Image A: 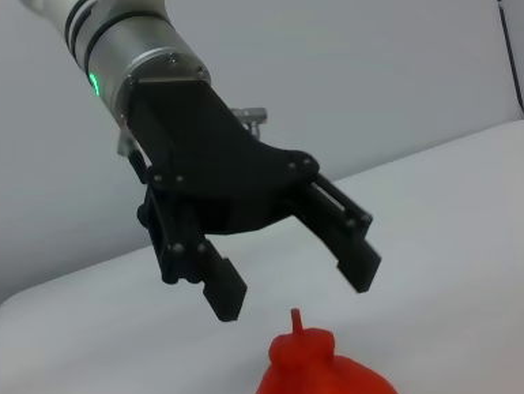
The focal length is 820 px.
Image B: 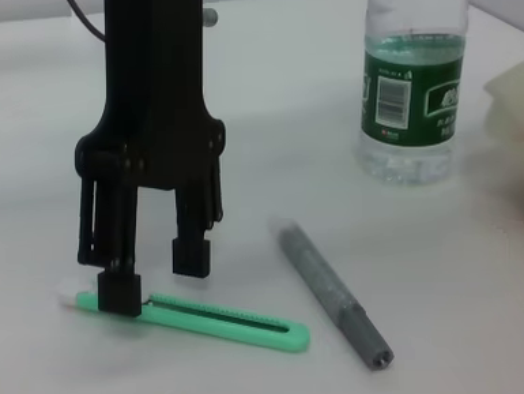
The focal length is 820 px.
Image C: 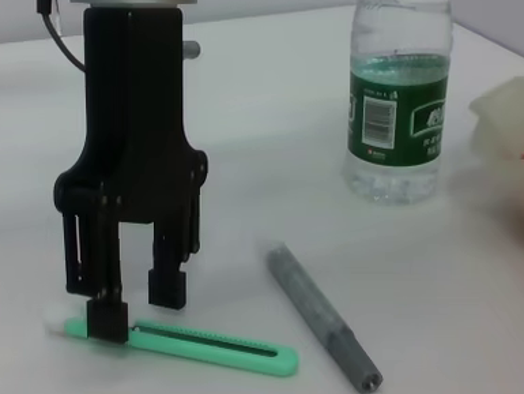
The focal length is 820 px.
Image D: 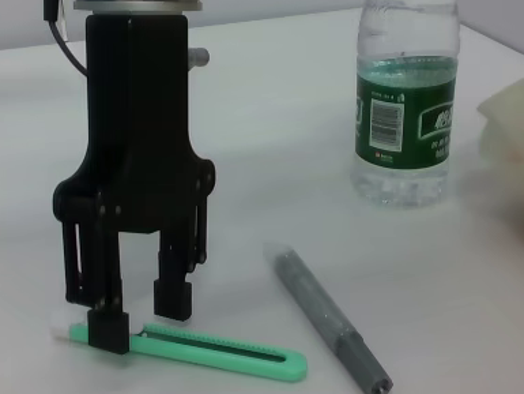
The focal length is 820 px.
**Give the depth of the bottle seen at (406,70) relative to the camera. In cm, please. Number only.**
48.7

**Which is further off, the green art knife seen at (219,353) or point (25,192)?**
point (25,192)

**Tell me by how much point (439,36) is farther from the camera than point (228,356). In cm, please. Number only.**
9.3

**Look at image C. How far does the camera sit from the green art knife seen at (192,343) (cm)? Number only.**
39.8

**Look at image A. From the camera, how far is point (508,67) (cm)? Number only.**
92.6

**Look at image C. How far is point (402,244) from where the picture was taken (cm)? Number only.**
49.1

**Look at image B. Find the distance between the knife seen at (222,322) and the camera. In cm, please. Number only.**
39.9

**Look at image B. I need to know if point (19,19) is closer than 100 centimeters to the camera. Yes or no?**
Yes

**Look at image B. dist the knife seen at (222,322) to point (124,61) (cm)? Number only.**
13.6

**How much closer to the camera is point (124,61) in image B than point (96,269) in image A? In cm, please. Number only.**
50.1

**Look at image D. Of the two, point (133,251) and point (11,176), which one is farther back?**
point (11,176)

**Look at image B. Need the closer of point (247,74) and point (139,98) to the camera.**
point (139,98)

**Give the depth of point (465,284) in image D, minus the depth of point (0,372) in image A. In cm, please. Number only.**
-21.2

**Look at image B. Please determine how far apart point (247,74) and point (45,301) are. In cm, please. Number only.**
34.0

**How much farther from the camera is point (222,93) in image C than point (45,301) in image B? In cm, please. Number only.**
28.8

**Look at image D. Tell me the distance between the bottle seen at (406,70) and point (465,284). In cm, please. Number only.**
12.8

